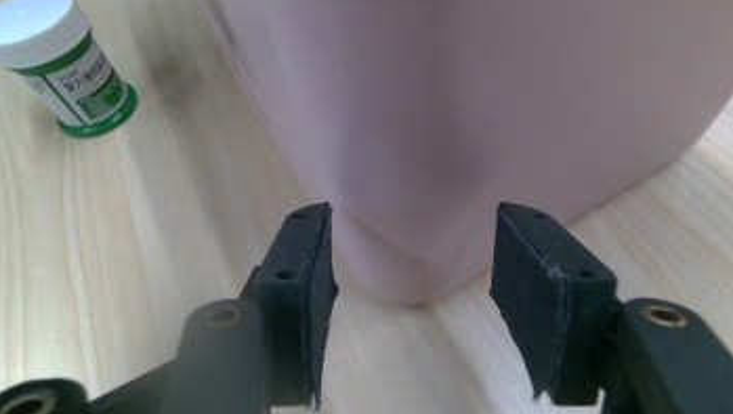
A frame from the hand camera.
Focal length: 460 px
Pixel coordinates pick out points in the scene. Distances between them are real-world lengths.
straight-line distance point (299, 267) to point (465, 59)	2 inches
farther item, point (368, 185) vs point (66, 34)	Point (66, 34)
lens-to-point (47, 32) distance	7 inches
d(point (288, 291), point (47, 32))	7 inches
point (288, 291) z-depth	3 inches
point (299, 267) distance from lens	3 inches
